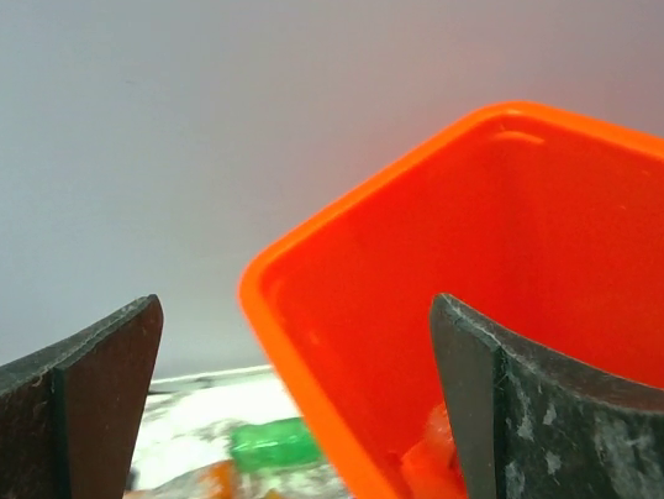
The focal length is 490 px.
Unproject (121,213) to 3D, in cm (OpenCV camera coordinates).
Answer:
(-26.4, -4.6, 59.5)

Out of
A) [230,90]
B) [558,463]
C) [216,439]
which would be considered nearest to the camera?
[558,463]

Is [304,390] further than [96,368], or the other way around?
[304,390]

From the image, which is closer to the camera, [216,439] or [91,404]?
[91,404]

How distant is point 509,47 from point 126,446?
0.44 metres

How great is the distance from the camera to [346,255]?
41.1 centimetres

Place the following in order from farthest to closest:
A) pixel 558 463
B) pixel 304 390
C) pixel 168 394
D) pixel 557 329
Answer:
pixel 168 394 > pixel 557 329 > pixel 304 390 > pixel 558 463

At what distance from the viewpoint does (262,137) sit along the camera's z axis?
0.51 m

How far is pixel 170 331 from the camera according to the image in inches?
30.24

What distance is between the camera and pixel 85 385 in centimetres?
9.9

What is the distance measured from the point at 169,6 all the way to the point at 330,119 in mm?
179

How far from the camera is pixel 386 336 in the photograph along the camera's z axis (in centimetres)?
47.0

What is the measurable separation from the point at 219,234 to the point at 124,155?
0.15 metres

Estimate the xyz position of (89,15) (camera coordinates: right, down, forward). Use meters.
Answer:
(-0.219, -0.211, 0.421)

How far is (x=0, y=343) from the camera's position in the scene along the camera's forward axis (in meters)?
0.82

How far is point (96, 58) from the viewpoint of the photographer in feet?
1.48

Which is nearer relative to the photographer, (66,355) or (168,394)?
(66,355)

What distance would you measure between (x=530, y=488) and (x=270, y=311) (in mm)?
279

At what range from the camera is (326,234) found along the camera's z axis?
15.56 inches

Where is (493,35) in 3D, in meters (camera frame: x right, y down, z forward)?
(0.140, -0.187, 0.422)

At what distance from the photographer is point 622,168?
1.177 feet

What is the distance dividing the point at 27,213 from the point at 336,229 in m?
0.44

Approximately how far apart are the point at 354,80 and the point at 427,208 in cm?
14.1
